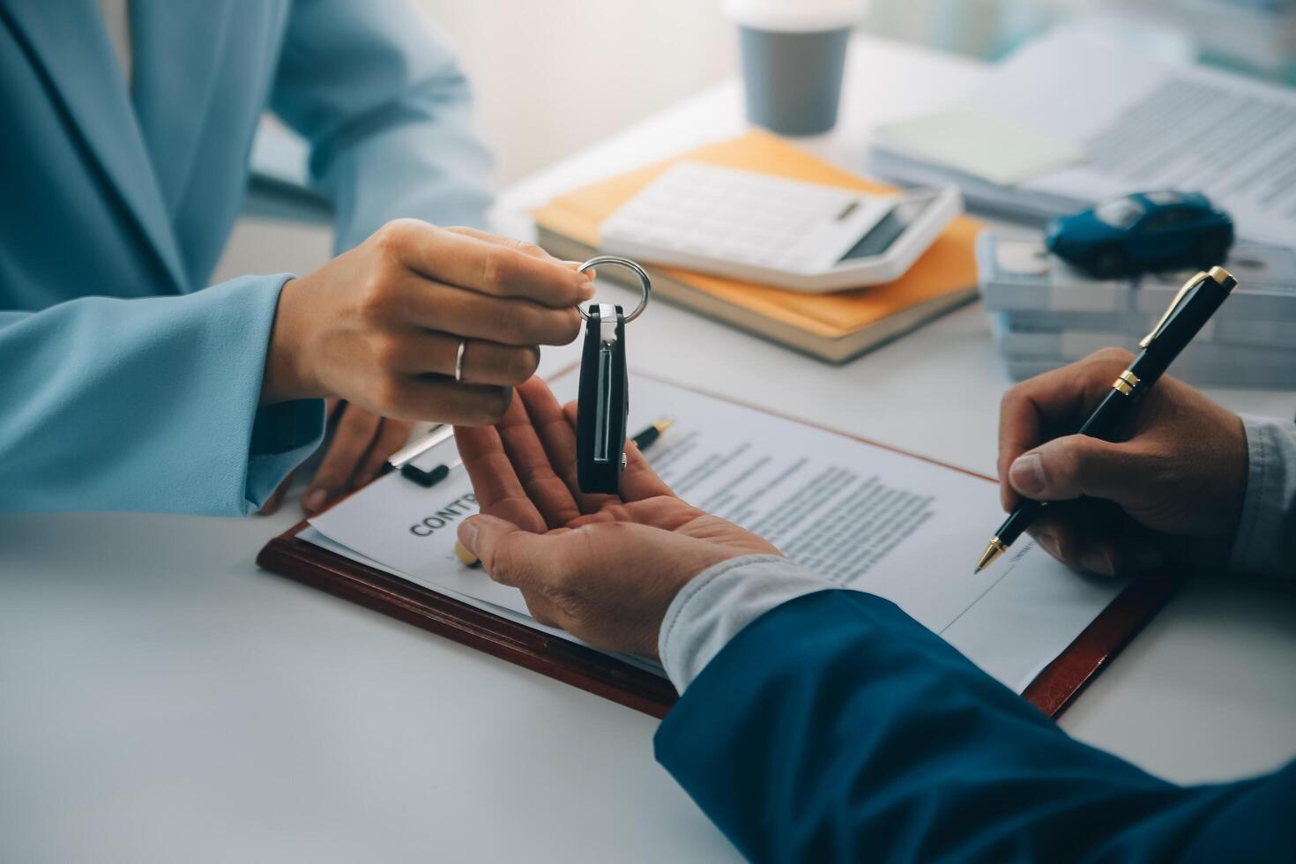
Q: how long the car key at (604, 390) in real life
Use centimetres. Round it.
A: 8 cm
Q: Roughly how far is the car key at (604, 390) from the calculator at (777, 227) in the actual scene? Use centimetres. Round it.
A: 26 cm
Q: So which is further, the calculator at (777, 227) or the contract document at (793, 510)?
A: the calculator
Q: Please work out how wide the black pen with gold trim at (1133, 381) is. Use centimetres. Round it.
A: 1 cm
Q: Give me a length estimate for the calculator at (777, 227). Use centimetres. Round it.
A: 16 cm
